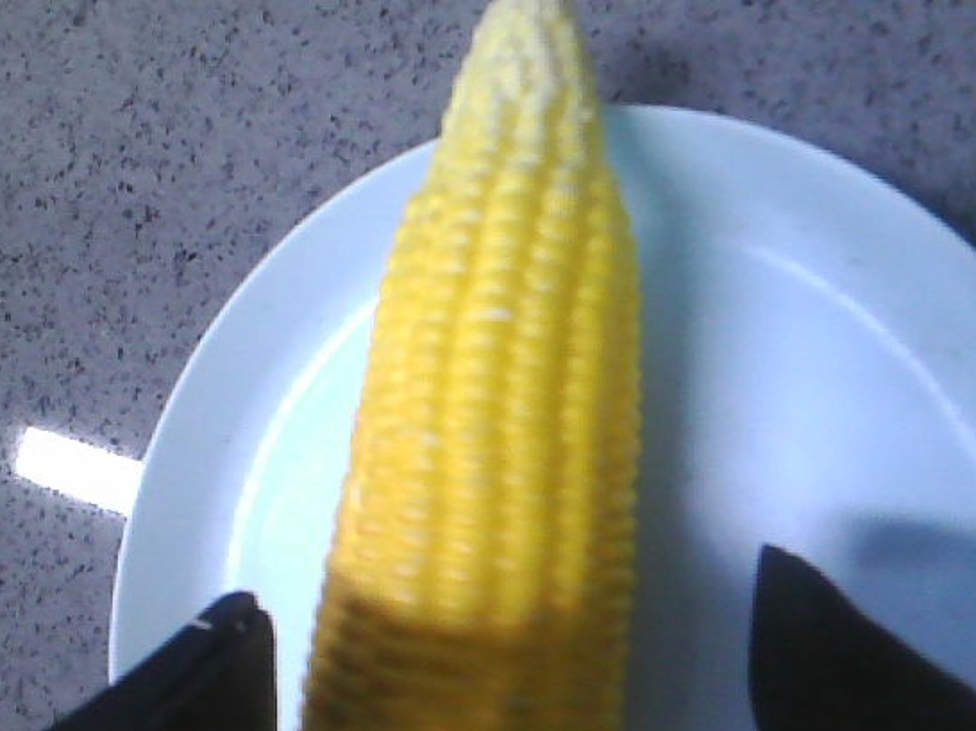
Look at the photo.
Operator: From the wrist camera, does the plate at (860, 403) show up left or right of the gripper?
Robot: right
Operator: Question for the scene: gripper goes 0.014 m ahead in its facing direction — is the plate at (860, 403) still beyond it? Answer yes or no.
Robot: Yes.
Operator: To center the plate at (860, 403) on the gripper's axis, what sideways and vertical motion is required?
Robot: Right by 0.053 m; up by 0.023 m.
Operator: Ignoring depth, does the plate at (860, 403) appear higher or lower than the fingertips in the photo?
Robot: Higher.
